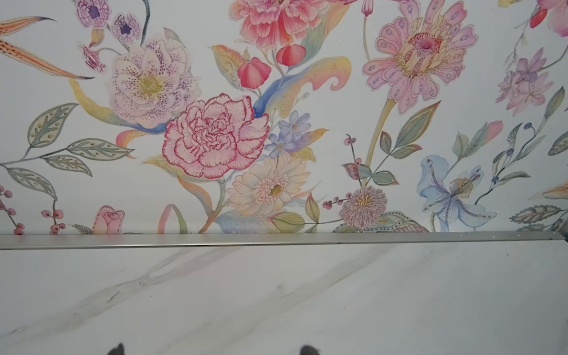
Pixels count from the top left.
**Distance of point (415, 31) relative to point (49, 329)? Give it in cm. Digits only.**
59.3

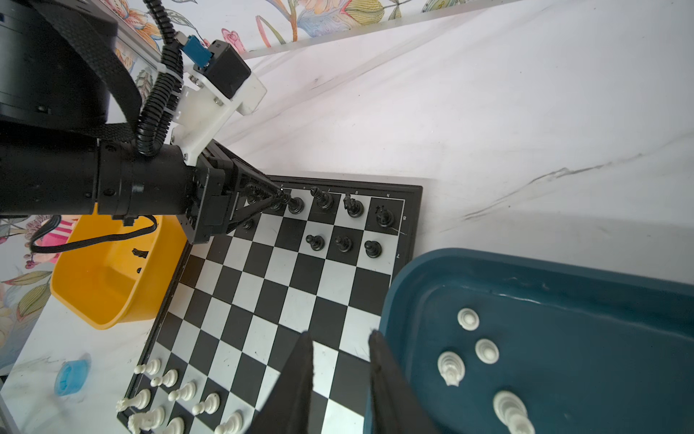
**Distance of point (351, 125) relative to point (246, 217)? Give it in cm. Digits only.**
18.2

